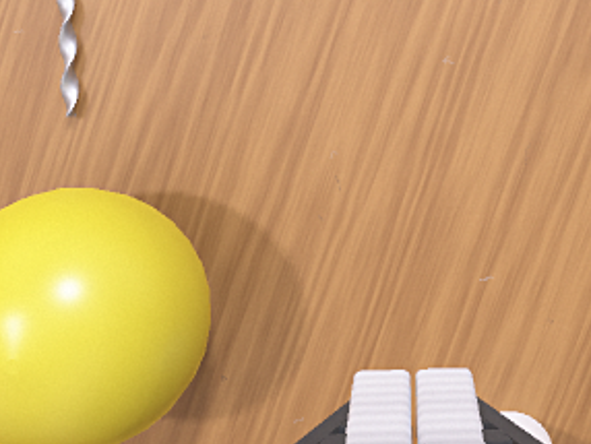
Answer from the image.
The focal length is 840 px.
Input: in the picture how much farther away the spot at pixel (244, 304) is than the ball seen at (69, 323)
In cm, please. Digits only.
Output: 6.1
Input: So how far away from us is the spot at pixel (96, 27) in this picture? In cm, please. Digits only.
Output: 24.6
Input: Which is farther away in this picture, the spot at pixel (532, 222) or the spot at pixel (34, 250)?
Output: spot at pixel (532, 222)
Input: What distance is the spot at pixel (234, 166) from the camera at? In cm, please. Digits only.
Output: 24.8
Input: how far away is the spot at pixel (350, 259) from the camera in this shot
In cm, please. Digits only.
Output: 24.8
